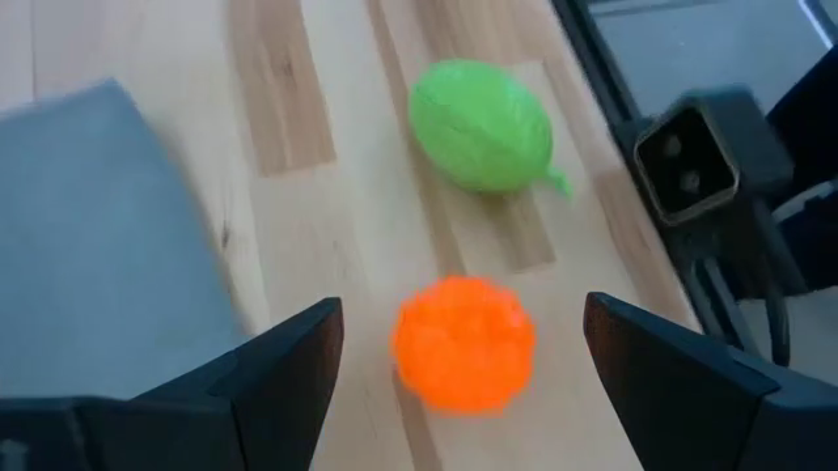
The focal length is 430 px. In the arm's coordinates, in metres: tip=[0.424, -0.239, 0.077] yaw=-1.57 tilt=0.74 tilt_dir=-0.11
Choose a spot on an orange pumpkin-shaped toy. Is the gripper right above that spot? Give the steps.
Orange pumpkin-shaped toy: pixel (464, 335)
Spot straight below the gripper: (441, 338)
Offset right in the image ~ 0.008 m
Offset up in the image ~ 0.001 m
Image right, in the arm's axes = (cos(yaw), sin(yaw)) = (cos(-1.57), sin(-1.57)) = (0.001, -1.000)
Image up, in the arm's axes = (-sin(yaw), cos(yaw)) = (1.000, 0.001)
Move = offset right * image right + offset up * image up = 0.008 * (0.001, -1.000) + 0.001 * (1.000, 0.001) = (0.001, -0.008) m
New position = tip + move = (0.424, -0.239) + (0.001, -0.008) = (0.425, -0.247) m
Distance to move = sqrt(0.001**2 + (-0.008)**2) = 0.008 m
Lined up (within 0.02 m)? 0.008 < 0.02, so yes
